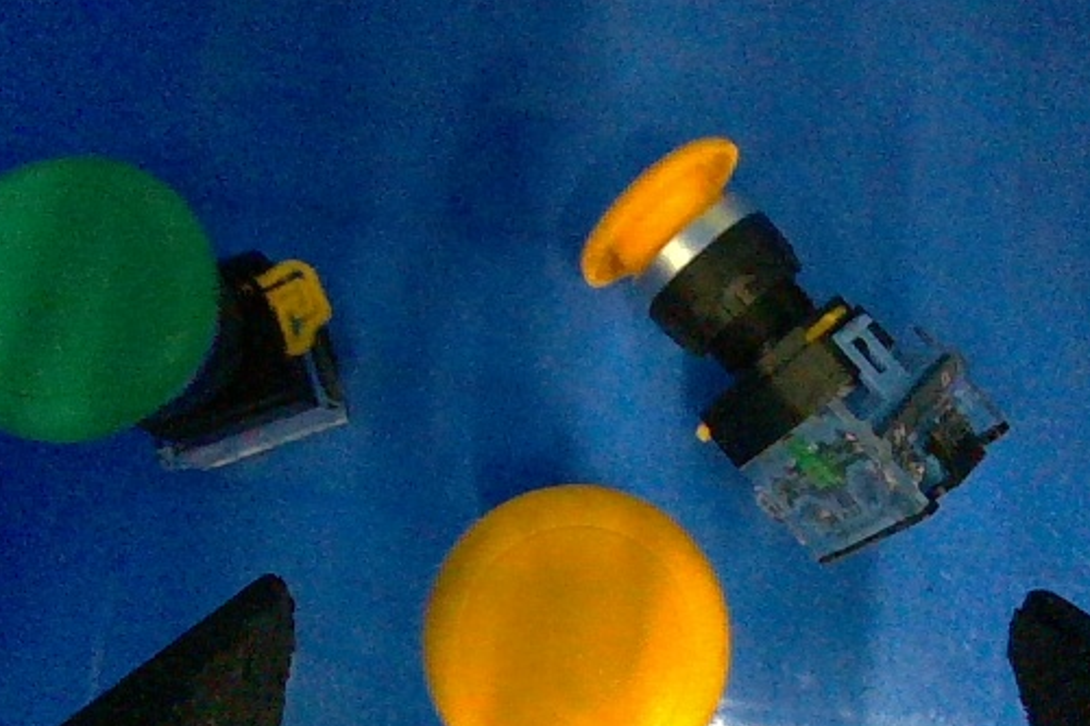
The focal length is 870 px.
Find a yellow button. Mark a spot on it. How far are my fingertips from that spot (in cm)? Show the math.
Where the fingertips would meet: at (639, 599), depth ≈ 10.2 cm
Yellow button: at (576, 624), depth ≈ 10.7 cm
Forward = object depth − fingertip depth = 10.7 − 10.2 = 0.5 cm
Right of the fingertips ≈ -0.7 cm
Down from the fingertips ≈ 0.4 cm
Straight-line distance = √(forward² + right² + down²) = √(0.5² + (-0.7)² + 0.4²) = 0.9 cm
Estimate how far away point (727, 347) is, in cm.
16.2
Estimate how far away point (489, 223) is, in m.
0.20
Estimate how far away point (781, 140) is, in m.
0.20
